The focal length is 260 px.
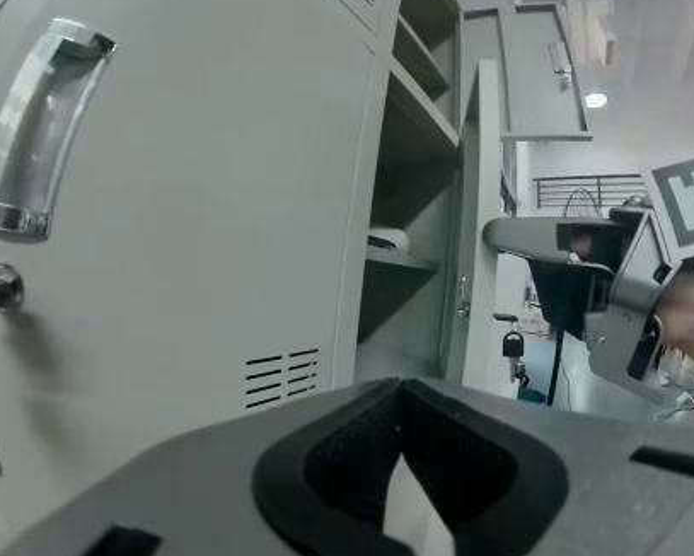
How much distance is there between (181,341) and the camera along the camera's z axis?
14.8 cm

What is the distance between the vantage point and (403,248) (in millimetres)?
529

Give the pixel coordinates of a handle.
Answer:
[36,133]

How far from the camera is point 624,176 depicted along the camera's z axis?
11.105 feet

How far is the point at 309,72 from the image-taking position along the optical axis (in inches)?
7.28

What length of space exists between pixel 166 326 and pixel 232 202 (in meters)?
0.086

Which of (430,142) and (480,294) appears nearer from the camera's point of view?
(480,294)

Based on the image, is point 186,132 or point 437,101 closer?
point 186,132

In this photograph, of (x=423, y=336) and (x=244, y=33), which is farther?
(x=423, y=336)

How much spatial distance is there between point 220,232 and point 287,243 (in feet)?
0.164

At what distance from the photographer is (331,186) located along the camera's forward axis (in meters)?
0.219

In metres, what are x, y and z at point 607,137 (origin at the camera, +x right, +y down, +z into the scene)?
(5.643, -3.087, 3.367)

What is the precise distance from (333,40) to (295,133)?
0.118m

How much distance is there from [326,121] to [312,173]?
52mm

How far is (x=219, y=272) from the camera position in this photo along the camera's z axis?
162 mm

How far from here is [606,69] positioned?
2.222m

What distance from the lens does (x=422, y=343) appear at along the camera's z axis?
1.712ft

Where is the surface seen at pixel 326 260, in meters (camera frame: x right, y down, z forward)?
(-0.018, -0.015, 0.223)
